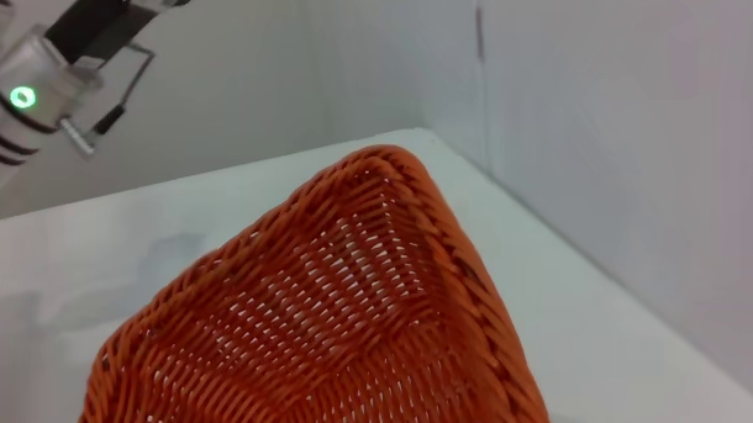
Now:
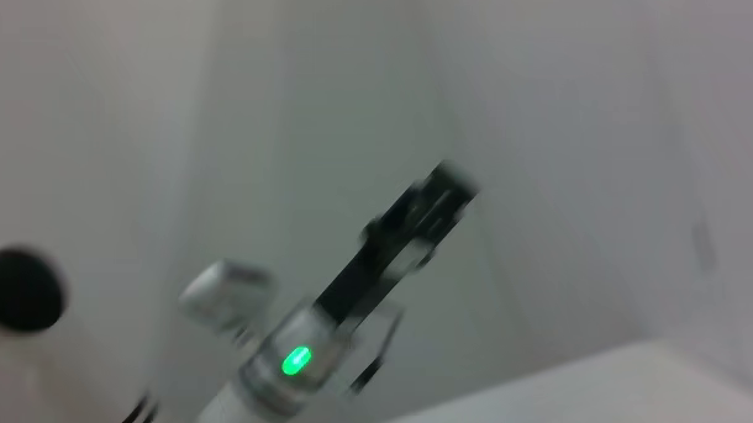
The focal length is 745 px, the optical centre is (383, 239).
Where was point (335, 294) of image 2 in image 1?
[71, 24]
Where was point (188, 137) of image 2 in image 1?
out of view
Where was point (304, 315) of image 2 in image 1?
[33, 46]
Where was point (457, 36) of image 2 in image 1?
out of view
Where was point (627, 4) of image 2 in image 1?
out of view
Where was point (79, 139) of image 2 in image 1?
out of view
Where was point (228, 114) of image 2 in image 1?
out of view
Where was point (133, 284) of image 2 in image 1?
out of view
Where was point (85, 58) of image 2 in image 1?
out of view
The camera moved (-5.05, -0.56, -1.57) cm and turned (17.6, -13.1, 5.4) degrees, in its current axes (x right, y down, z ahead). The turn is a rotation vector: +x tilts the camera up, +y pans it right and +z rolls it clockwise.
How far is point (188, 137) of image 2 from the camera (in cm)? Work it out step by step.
Match in image 1: out of view, so can't triangulate
Estimated depth ≈ 92.2 cm
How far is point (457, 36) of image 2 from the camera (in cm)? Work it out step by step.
Match in image 1: out of view, so can't triangulate
Estimated depth ≈ 95.1 cm
